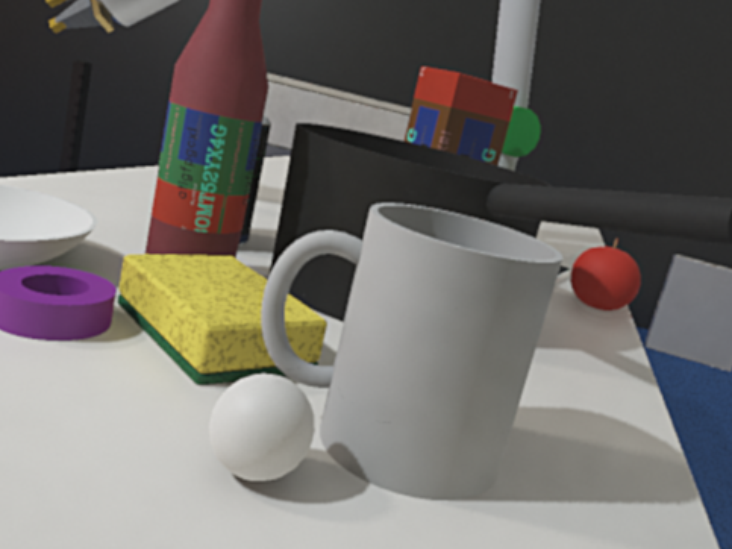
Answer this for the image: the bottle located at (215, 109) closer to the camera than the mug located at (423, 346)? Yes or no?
no
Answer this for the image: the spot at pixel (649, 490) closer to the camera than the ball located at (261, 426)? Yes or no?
no
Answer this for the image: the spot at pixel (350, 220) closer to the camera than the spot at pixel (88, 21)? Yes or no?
yes
